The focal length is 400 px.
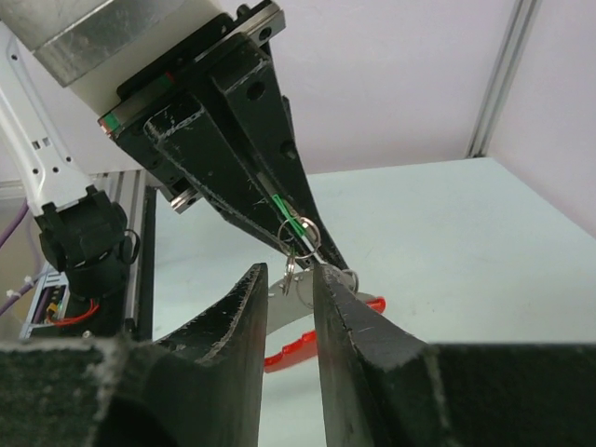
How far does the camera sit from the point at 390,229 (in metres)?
0.66

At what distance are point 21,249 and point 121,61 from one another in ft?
1.91

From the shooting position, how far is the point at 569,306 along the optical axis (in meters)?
0.54

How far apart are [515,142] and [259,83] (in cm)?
81.6

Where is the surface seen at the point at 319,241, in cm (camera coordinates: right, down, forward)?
(1.0, 0.9, 18.8)

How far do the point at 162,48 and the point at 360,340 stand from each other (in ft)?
0.39

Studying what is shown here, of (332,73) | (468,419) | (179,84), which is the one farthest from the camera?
(332,73)

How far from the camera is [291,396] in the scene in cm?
42.6

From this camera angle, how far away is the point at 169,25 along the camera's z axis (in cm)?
13.2

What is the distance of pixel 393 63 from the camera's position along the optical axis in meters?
0.76

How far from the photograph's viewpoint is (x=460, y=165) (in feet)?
2.74

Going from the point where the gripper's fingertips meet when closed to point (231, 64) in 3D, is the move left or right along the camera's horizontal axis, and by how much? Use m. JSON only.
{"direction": "left", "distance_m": 0.021}

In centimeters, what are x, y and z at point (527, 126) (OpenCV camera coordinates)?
(44.6, -18.9, 78.1)

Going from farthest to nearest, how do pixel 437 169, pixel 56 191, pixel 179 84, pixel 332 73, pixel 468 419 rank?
pixel 437 169 → pixel 332 73 → pixel 56 191 → pixel 179 84 → pixel 468 419

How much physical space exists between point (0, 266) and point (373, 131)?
695mm

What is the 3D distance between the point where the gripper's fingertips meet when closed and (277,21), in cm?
9.5

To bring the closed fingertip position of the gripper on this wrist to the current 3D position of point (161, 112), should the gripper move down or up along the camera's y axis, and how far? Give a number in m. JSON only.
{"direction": "up", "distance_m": 0.057}

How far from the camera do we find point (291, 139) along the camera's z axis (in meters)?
0.17

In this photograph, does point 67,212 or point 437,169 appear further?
point 437,169

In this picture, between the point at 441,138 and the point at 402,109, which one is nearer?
the point at 402,109

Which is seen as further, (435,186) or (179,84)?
(435,186)

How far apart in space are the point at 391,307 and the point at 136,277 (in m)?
0.35

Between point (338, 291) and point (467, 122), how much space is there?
88.7 centimetres

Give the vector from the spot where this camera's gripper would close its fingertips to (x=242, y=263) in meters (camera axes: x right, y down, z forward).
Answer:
(-0.077, 0.039, 0.425)

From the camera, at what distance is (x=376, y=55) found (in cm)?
74.5

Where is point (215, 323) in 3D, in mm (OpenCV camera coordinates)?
(-18, 22, 87)

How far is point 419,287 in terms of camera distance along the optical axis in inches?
22.02
